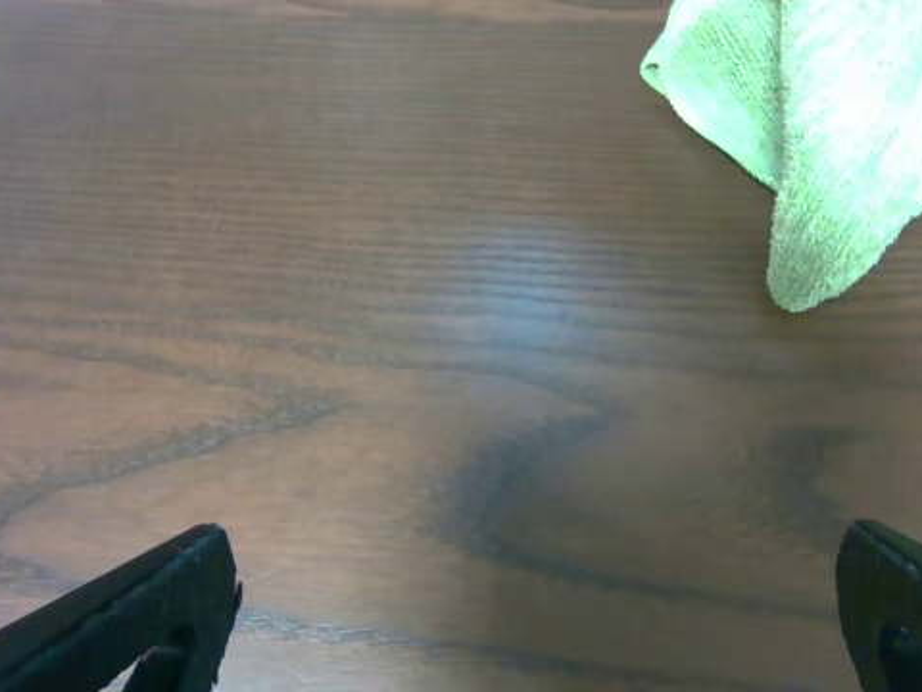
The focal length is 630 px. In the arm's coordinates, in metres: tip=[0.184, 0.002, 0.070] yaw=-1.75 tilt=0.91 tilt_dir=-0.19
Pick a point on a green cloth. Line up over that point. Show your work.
Green cloth: at (884, 104)
Going straight down, the gripper lands at: (520, 614)
Offset right in the picture: about 0.107 m
Offset up in the picture: about 0.138 m
Picture right, in the arm's axes = (cos(yaw), sin(yaw)) = (cos(-1.75), sin(-1.75)) = (-0.178, -0.984)
Picture up, in the arm's axes = (-sin(yaw), cos(yaw)) = (0.984, -0.178)
Move = offset right * picture right + offset up * picture up = 0.107 * (-0.178, -0.984) + 0.138 * (0.984, -0.178) = (0.117, -0.130) m
New position = tip + move = (0.184, 0.002) + (0.117, -0.130) = (0.301, -0.128) m
Length of the move = sqrt(0.117^2 + (-0.130)^2) = 0.175 m
Lined up before moving (within 0.02 m)? 0.175 >= 0.02, so no
